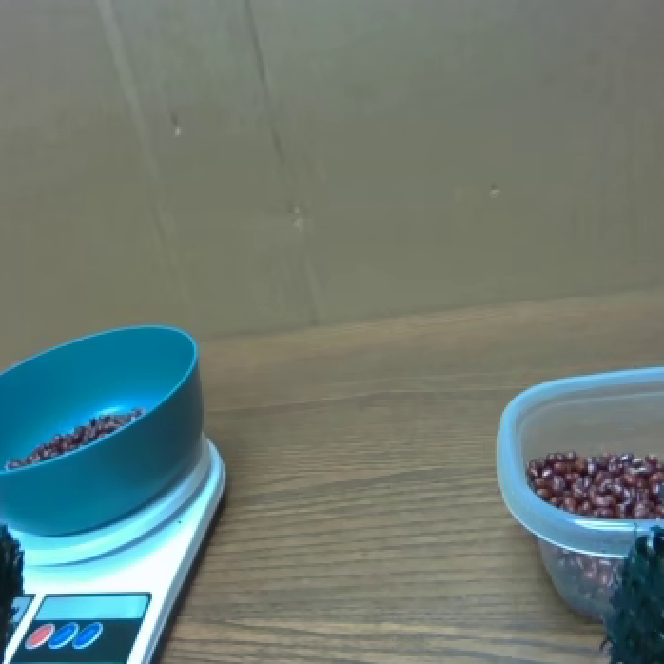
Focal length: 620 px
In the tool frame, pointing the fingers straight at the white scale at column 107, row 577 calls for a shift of 12.2 centimetres left and 19.0 centimetres down.
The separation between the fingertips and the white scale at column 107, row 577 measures 29.1 centimetres.
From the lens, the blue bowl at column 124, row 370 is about 45.8 centimetres away.
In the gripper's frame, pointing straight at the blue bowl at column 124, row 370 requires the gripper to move down.
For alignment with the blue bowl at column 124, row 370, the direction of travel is left.
